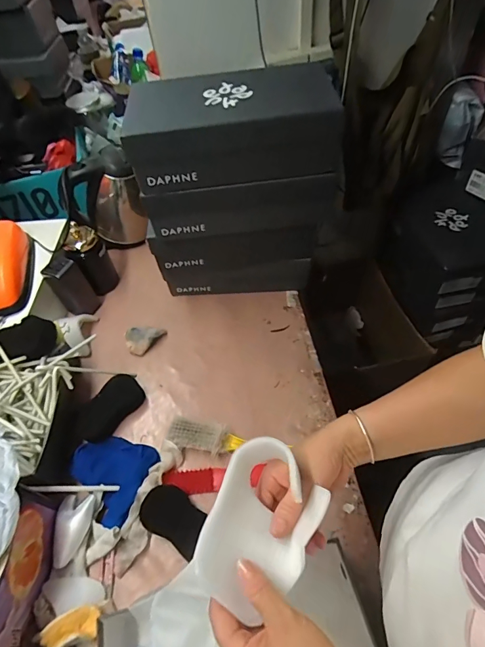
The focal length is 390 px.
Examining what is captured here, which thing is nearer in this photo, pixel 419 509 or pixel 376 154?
pixel 419 509

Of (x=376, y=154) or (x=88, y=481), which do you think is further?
(x=376, y=154)

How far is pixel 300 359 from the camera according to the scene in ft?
2.37

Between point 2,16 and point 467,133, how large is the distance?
112.5 cm

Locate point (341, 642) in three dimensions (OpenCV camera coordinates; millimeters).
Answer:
(110, 354, 433)

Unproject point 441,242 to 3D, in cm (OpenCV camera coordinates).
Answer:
(47.5, -19.5, 92.2)

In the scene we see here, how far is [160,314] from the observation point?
32.14 inches

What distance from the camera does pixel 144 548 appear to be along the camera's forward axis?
0.56 meters

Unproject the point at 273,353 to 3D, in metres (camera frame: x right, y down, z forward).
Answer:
(0.059, 0.057, 0.738)

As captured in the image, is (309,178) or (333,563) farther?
(309,178)

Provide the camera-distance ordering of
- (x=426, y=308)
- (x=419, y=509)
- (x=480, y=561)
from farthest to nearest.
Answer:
(x=426, y=308)
(x=419, y=509)
(x=480, y=561)

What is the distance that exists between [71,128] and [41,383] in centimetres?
73.6

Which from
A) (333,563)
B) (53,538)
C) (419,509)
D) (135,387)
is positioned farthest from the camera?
(135,387)

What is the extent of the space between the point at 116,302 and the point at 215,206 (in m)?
0.35

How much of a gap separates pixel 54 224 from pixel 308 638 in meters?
0.85

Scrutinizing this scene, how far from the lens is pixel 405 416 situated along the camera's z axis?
39.6 cm

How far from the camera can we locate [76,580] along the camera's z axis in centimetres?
52.9

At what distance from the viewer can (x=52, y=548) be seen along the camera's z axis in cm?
55.1

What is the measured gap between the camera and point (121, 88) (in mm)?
1086

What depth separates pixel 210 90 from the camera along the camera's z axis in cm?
54.8

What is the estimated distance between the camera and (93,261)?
0.79m

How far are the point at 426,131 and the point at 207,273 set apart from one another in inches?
25.35

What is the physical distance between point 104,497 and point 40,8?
1117mm
